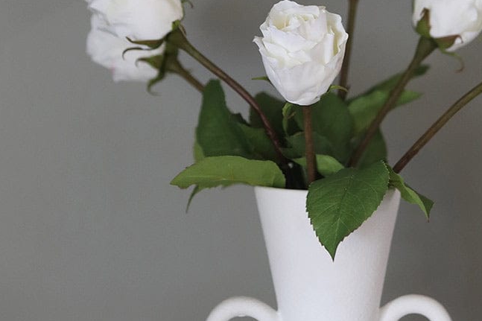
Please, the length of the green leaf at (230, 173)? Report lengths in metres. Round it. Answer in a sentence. In real life, the green leaf at (230, 173) is about 0.07 m long.
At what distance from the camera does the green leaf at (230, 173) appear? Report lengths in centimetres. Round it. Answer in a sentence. The estimated depth of the green leaf at (230, 173) from the camera is 96 cm.
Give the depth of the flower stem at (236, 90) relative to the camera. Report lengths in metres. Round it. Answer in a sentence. The distance between the lens and the flower stem at (236, 90) is 1.01 m.
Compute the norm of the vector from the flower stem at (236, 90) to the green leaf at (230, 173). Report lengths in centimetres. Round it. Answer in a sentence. The distance separating the flower stem at (236, 90) and the green leaf at (230, 173) is roughly 7 cm.
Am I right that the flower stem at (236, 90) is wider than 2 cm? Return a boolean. False
